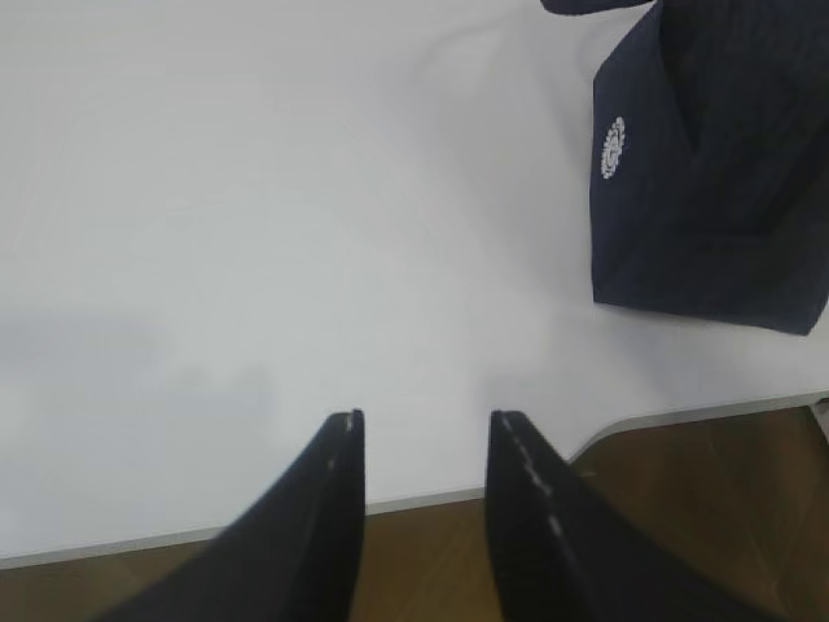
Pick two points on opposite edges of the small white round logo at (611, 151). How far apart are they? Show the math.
Actual size ≈ 3.7 cm
Opposite edges: (606, 179), (618, 117)
Size in pixels = sqrt((618 - 606)^2 + (179 - 117)^2) = 63 px
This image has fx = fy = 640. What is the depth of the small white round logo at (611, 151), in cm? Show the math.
Depth = focal length * actual size / size in pixels = 640 * 3.7 / 63 = 37.6 cm
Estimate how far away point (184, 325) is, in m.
0.394
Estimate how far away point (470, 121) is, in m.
0.497
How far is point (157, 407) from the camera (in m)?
0.363
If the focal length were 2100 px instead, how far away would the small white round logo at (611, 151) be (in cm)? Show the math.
Depth = focal length * actual size / size in pixels = 2100 * 3.7 / 63 = 123.3 cm
